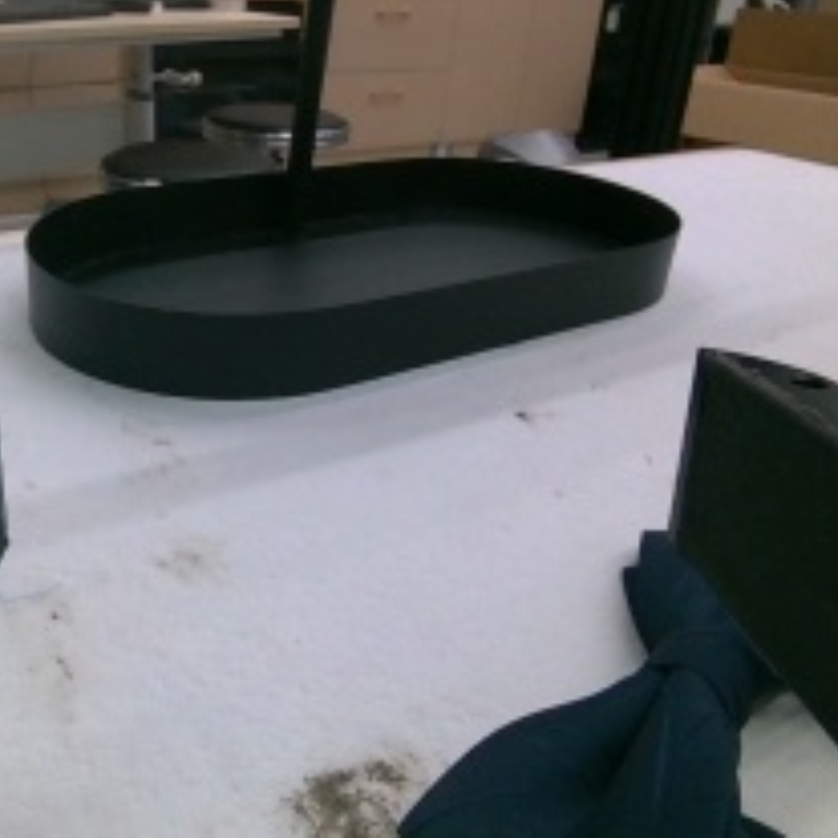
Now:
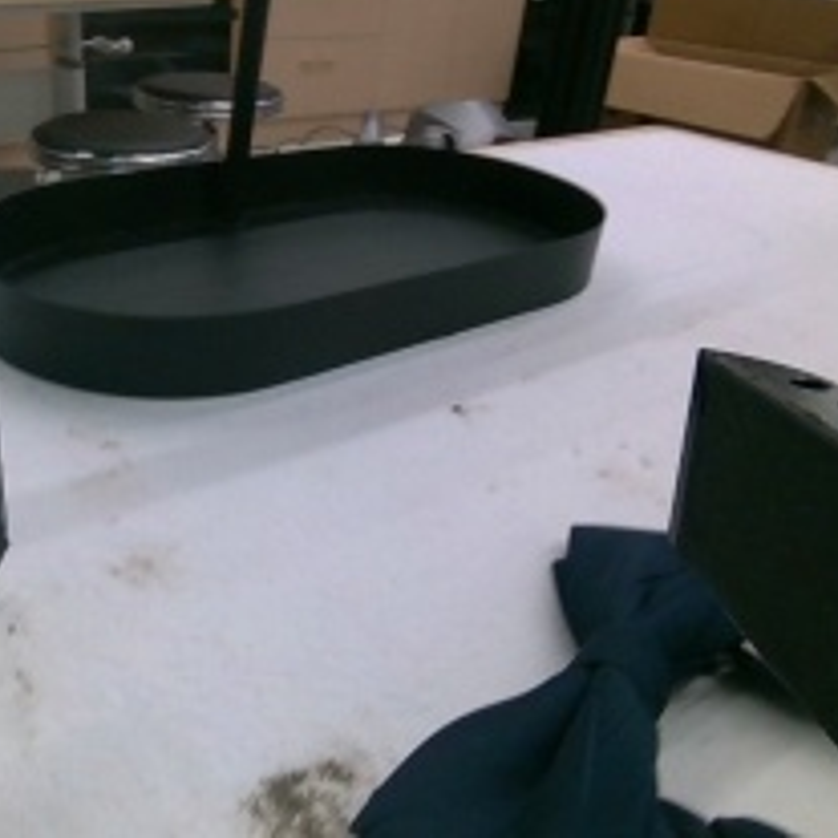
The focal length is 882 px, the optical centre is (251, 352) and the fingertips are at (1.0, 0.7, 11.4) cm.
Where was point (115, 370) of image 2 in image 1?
[170, 370]
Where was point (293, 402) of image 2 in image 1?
[352, 405]
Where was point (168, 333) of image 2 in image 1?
[223, 330]
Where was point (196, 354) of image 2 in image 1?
[252, 352]
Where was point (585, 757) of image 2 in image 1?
[657, 759]
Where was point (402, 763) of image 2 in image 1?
[456, 763]
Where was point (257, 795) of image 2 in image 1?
[300, 793]
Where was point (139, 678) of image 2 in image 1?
[182, 669]
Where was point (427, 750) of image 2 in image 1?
[483, 750]
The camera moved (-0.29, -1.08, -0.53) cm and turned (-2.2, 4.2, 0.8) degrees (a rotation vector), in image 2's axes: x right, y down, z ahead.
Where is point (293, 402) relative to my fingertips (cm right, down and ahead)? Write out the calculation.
Match in image 1: (352, 405)
Lens distortion: small
Corrected for the turn = (352, 405) rotated by (2.2, -4.2, -0.8) degrees = (287, 370)
Shift in y = 370 - 402 = -32 px
Pixels from centre = 370 - 352 = 18 px
Depth = (focal length * move down - pixels from centre * move ahead) / shift = (882 * (-1.08) - 18 * (-0.53)) / (-32) = (-952.56 - (-9.54)) / (-32) = -943.02 / (-32) = 29.5 cm
Right of the camera = (x - centre x) * depth / focal length = (293 - 251) * 29.5 / 882 = 1.4 cm
Down from the camera = (y - centre y) * depth / focal length = (402 - 352) * 29.5 / 882 = 1.7 cm
Offset = (right, down, depth) - fingertips = (1.4, 1.7, 29.5) - (1.0, 0.7, 11.4) = (0.4, 1.0, 18.1) cm
Is that point where the fingertips would close? no
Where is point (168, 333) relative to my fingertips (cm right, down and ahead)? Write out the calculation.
Match in image 1: (223, 330)
Lens distortion: small
Corrected for the turn = (223, 330) rotated by (2.2, -4.2, -0.8) degrees = (157, 297)
Shift in y = 297 - 333 = -36 px
Pixels from centre = 297 - 352 = -55 px
Depth = (focal length * move down - pixels from centre * move ahead) / shift = (882 * (-1.08) - (-55) * (-0.53)) / (-36) = (-952.56 - 29.15) / (-36) = -981.71 / (-36) = 27.3 cm
Right of the camera = (x - centre x) * depth / focal length = (168 - 251) * 27.3 / 882 = -2.6 cm
Down from the camera = (y - centre y) * depth / focal length = (333 - 352) * 27.3 / 882 = -0.6 cm
Offset = (right, down, depth) - fingertips = (-2.6, -0.6, 27.3) - (1.0, 0.7, 11.4) = (-3.6, -1.3, 15.9) cm
Is that point where the fingertips would close? no
